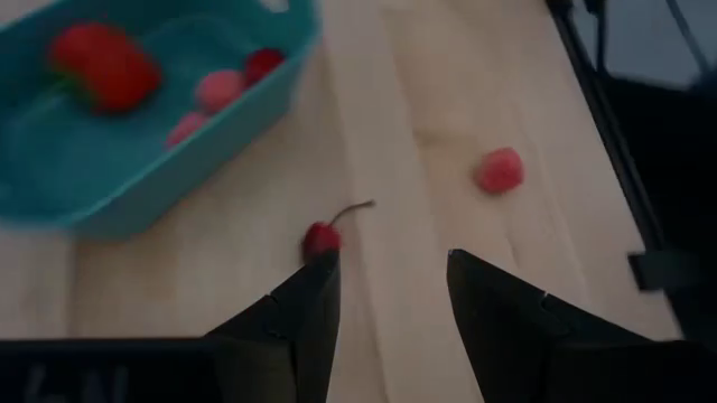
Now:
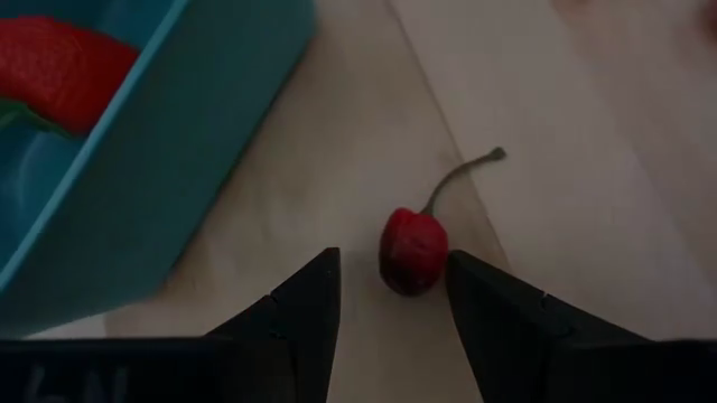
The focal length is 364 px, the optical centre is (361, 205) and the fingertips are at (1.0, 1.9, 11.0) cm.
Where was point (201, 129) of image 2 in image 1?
[218, 153]
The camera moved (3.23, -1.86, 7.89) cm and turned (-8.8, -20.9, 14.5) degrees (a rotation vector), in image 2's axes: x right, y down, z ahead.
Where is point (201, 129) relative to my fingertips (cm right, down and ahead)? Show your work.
In image 1: (218, 153)
Lens distortion: small
With the camera's turn undone = (218, 153) rotated by (8.8, 20.9, -14.5) degrees = (340, 120)
Parallax in x = 340 − 201 = 139 px
Pixels from centre = 340 − 361 = -21 px
Depth = (focal length × move right − pixels from centre × move ahead) / parallax = (364 × 3.23 − (-21) × 7.89) / 139 = (1175.72 − (-165.69)) / 139 = 1341.41 / 139 = 9.7 cm
Right of the camera = (x − centre x) × depth / focal length = (201 − 361) × 9.7 / 364 = -4.3 cm
Down from the camera = (y − centre y) × depth / focal length = (129 − 205) × 9.7 / 364 = -2.0 cm
Offset = (right, down, depth) − fingertips = (-4.3, -2.0, 9.7) − (1.0, 1.9, 11.0) = (-5.3, -3.9, -1.3) cm
Between the fingers? no
